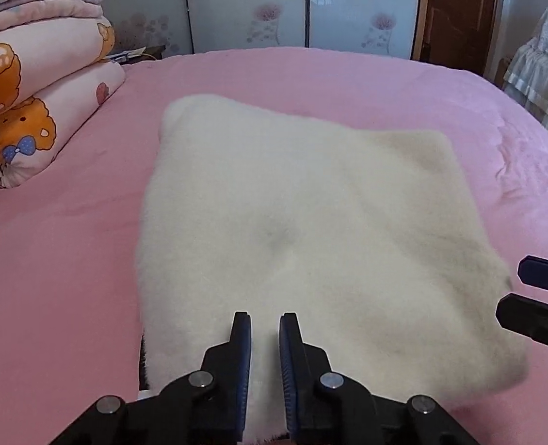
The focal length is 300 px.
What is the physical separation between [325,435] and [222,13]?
73.77 inches

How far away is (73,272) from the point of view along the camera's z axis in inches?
12.61

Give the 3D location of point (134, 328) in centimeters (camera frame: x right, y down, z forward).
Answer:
(-14.6, 10.9, 27.2)

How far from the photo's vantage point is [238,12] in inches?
55.27

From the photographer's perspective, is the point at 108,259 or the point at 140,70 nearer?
the point at 108,259

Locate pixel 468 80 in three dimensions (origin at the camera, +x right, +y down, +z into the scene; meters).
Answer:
(0.812, -0.609, 0.948)

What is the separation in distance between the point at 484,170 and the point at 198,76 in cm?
81.0

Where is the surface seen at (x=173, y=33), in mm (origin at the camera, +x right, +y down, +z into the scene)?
(-580, -1155, 1464)

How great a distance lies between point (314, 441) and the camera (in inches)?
2.50

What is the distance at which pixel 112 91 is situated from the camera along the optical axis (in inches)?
29.85

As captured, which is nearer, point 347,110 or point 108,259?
point 108,259

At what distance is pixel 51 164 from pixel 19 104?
0.163 metres

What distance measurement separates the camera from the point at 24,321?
0.263 meters

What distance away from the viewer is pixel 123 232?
0.368m

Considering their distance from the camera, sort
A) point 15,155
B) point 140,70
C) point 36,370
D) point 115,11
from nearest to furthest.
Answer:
1. point 36,370
2. point 15,155
3. point 140,70
4. point 115,11

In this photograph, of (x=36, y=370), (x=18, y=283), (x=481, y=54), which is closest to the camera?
(x=36, y=370)

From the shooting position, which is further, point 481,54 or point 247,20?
point 481,54

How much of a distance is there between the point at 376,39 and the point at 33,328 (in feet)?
6.609

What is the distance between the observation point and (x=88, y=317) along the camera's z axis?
278 millimetres

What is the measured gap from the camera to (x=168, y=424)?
57 mm

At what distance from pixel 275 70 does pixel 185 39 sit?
107.2 cm

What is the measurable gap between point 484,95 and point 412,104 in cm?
48.4

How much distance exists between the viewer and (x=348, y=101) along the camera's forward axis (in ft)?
2.181
